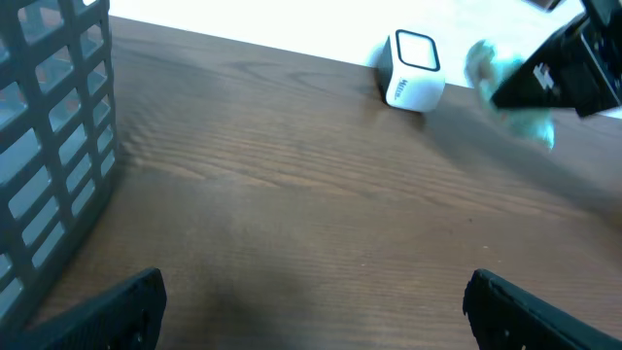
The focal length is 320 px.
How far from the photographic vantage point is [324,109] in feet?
1.471

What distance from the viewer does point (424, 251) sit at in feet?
1.003

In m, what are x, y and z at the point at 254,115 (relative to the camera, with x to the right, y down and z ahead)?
(-0.074, -0.076, 0.398)

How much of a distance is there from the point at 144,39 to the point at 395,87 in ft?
1.261

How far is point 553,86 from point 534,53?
3.2 centimetres

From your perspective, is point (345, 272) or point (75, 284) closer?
point (75, 284)

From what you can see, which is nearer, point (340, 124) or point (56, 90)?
point (56, 90)

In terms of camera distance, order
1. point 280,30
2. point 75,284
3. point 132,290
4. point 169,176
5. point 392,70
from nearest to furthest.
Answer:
point 132,290, point 75,284, point 169,176, point 392,70, point 280,30

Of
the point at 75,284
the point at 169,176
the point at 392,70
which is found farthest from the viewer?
the point at 392,70

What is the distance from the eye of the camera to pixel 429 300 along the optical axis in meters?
0.268

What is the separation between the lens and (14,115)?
0.424 ft

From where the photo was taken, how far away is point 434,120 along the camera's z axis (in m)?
0.509

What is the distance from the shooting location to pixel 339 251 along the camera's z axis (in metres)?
0.282

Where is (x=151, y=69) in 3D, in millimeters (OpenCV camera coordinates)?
(-215, -141, 415)

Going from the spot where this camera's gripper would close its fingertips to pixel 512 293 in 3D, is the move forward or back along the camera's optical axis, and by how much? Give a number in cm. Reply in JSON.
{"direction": "back", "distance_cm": 1.9}

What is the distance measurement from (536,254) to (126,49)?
1.896 feet

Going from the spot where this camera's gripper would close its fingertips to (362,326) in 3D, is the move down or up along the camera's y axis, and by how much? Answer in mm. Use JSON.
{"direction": "down", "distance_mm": 80}

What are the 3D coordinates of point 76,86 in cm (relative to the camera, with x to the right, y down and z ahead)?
(-12.5, -4.7, 16.4)

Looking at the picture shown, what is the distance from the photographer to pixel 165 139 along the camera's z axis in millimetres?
330

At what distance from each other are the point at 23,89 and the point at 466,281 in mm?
336

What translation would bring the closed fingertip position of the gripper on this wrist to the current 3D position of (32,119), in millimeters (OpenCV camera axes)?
(-122, -59, 42)

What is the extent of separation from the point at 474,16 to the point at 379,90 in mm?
213

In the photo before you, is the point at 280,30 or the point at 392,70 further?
the point at 280,30

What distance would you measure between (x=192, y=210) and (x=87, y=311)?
0.218m

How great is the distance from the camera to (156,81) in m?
0.400

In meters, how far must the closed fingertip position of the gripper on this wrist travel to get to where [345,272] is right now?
0.181

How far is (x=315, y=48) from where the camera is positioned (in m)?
0.565
